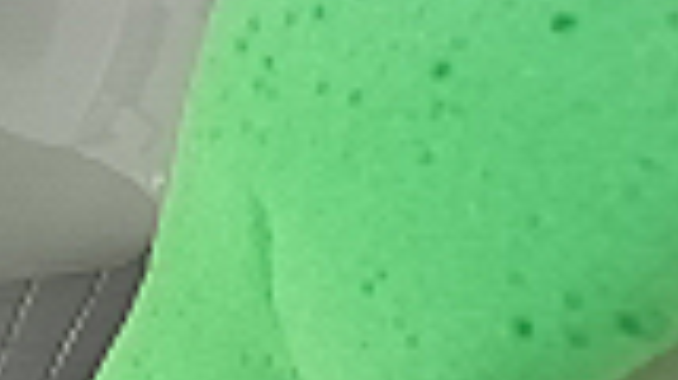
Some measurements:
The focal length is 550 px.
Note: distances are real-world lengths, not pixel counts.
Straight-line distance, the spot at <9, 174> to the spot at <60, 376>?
548 millimetres
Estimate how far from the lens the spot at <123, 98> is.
Looks like 330 millimetres.
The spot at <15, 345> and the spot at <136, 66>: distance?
It's about 506 millimetres.
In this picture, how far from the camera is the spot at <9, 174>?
Around 312 millimetres.
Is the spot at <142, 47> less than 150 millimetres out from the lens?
no
